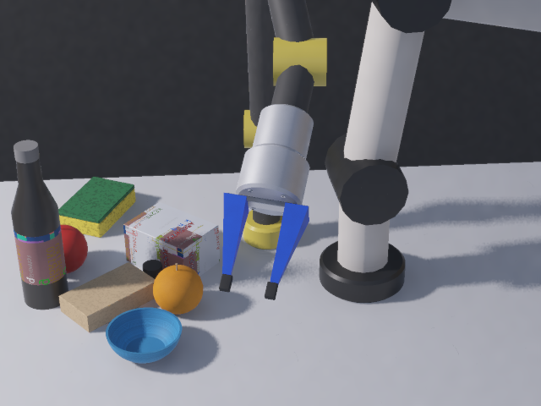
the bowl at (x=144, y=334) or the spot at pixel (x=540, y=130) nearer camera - The bowl at (x=144, y=334)
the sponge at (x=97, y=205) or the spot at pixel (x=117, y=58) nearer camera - The sponge at (x=97, y=205)
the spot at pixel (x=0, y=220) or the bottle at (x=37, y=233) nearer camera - The bottle at (x=37, y=233)
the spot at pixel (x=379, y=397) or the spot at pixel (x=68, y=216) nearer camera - The spot at pixel (x=379, y=397)
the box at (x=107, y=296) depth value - 1.45 m
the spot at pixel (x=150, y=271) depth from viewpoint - 1.50 m
